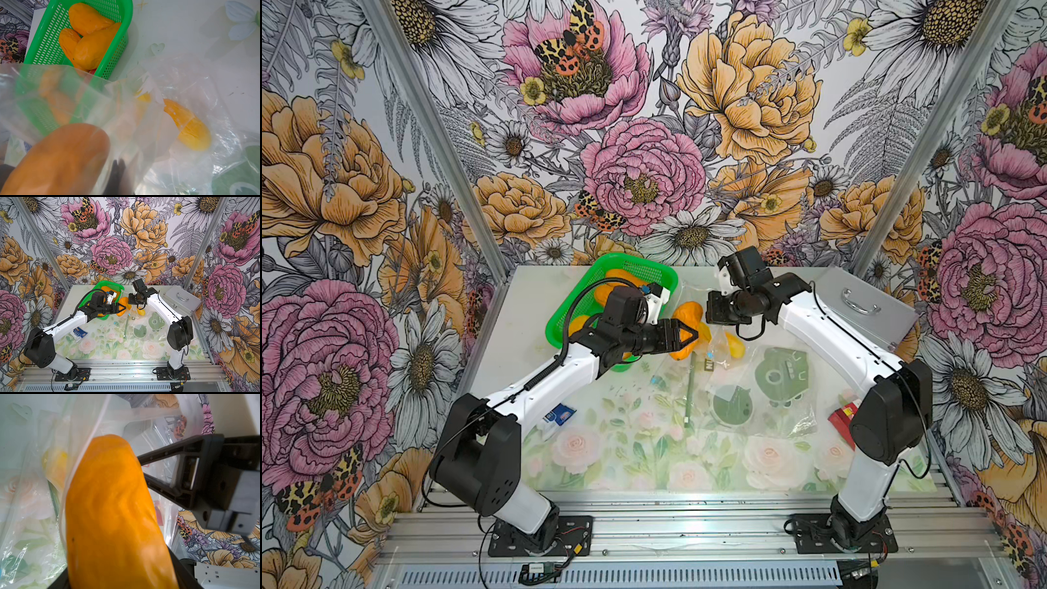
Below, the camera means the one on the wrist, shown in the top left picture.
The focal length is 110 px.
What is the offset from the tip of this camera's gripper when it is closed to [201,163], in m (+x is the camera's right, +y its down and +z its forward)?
(0.159, 0.075, 0.149)

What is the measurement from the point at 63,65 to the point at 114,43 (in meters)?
0.241

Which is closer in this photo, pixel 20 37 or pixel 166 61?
pixel 166 61

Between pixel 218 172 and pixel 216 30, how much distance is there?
28.0cm

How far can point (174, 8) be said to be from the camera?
0.299m

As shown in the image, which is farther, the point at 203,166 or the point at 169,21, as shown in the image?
the point at 169,21

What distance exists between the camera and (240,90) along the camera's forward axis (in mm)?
245

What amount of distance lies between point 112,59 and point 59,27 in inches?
8.78

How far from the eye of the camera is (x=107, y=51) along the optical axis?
23.1 centimetres

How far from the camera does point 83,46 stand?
0.824ft

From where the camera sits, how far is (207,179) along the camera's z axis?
238 mm

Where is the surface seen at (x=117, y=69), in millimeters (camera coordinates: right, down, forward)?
(-39, -75, 323)

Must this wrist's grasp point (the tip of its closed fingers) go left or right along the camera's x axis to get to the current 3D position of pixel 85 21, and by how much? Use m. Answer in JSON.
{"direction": "left", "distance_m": 0.112}

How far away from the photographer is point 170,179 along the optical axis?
0.249m

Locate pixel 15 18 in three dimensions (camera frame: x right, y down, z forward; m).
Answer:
(-0.518, -0.335, 0.448)

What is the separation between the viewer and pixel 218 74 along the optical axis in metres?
0.258

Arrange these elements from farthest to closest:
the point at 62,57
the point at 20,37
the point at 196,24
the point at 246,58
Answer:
the point at 20,37 > the point at 62,57 > the point at 196,24 > the point at 246,58

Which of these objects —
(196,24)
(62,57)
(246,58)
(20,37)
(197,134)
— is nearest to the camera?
(197,134)

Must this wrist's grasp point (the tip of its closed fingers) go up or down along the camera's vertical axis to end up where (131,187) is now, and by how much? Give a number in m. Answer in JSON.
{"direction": "down", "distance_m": 0.133}

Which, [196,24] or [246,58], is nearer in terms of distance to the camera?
[246,58]

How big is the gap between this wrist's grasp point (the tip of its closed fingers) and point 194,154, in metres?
0.214

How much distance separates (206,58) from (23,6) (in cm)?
73.4

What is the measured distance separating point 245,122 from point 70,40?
1.448 ft

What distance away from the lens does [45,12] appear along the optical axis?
29.9cm

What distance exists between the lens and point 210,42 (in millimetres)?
269

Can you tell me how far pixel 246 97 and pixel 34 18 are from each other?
2.493 ft

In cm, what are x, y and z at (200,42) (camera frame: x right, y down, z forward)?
(15.7, -11.7, 27.5)
